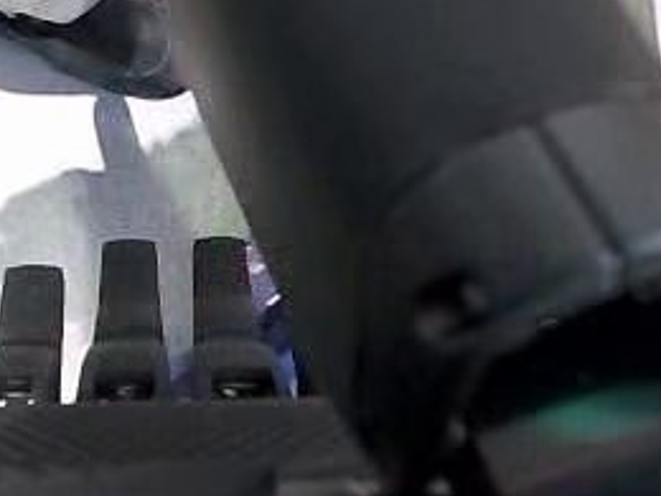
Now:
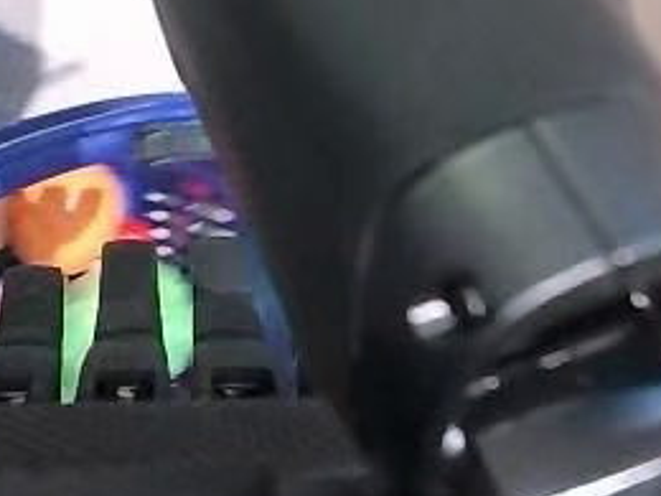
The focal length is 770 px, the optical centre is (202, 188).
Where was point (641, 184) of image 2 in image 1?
on the gripper
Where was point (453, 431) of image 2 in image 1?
on the gripper
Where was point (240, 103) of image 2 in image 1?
on the gripper
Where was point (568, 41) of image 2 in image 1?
on the gripper
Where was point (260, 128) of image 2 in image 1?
on the gripper
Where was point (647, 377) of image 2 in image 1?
on the gripper
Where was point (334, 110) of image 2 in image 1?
on the gripper
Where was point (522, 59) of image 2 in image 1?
on the gripper
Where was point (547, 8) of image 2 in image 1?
on the gripper
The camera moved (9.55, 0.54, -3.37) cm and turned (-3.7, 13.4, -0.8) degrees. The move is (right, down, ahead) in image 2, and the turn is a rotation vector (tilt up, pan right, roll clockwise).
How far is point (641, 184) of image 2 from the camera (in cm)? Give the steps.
In image 1: it moves with the camera, so can't triangulate
Depth by eye ≈ 5.0 cm
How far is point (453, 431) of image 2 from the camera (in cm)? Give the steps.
In image 1: it moves with the camera, so can't triangulate
Depth by eye ≈ 5.5 cm
